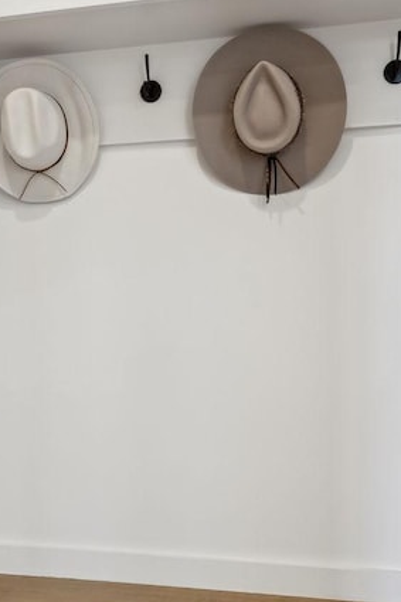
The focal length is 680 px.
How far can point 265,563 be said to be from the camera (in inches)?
69.5

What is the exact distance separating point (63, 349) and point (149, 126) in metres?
0.66

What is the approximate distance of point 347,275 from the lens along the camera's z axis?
5.91ft

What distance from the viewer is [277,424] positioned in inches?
71.2

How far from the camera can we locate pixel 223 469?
1.82 metres

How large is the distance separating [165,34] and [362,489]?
1.29 metres

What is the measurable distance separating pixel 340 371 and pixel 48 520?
0.91 m

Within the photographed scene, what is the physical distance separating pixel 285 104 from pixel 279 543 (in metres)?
1.12

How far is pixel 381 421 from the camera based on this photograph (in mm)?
1762

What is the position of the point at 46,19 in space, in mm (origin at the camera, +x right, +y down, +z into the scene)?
(-376, -676, 1678)

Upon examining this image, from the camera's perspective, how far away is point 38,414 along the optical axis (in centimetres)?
190

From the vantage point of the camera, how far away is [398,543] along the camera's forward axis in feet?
5.66

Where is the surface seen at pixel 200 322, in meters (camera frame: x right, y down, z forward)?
(0.00, 0.06, 1.86)

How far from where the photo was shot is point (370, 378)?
69.9 inches

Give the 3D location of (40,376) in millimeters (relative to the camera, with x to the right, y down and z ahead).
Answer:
(-460, 218, 1906)

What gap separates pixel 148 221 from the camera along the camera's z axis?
189 centimetres

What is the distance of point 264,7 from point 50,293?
92 centimetres

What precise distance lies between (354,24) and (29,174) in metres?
0.94
